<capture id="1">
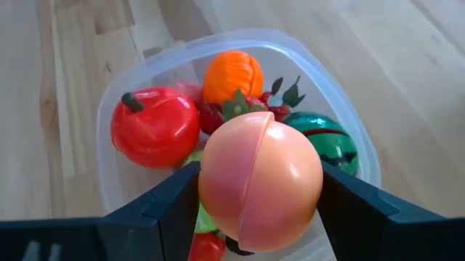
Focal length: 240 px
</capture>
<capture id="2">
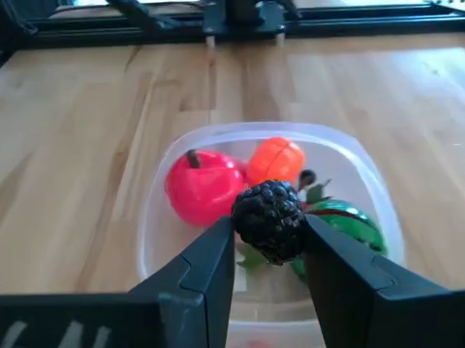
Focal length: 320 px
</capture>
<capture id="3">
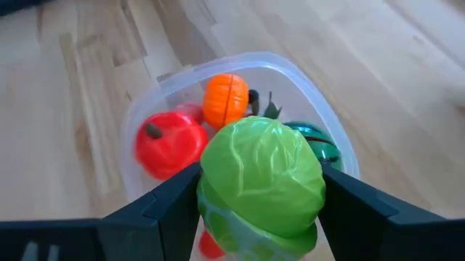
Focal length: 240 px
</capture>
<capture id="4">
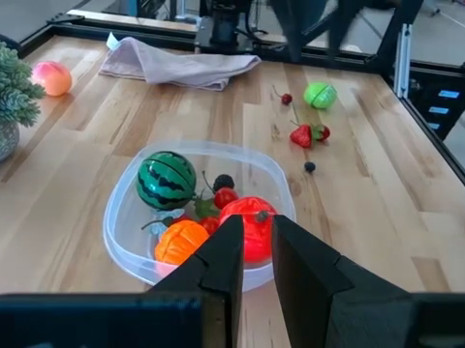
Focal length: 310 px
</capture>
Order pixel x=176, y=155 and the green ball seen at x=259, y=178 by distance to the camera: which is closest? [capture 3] green ball seen at x=259, y=178
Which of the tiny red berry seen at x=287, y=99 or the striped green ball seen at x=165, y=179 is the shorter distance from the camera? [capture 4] striped green ball
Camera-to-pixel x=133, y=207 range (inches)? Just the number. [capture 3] 2.6
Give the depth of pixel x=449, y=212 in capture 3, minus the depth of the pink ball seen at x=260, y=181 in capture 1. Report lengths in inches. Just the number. 4.5
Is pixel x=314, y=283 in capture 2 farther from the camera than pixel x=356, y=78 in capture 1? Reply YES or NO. NO.
